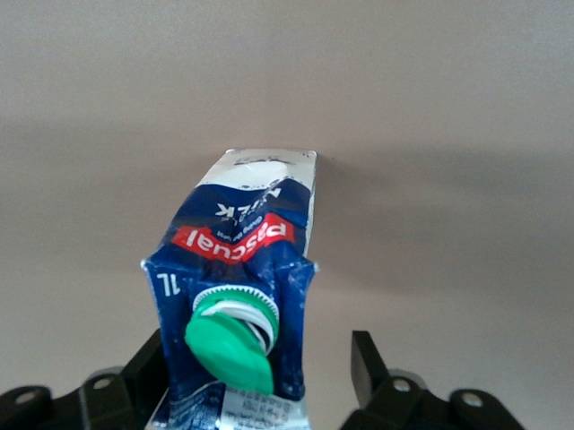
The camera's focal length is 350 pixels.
[request] Relative to my fingertips, how far to the side is the milk at pixel column 242, row 260? Reply in plain English.
[reply] Roughly 0.7 centimeters left for the milk at pixel column 242, row 260.
[request] What's the gripper-frame vertical offset between the gripper's line and the milk at pixel column 242, row 260? Answer in a sentence.
[reply] The milk at pixel column 242, row 260 is 4.7 centimeters up.
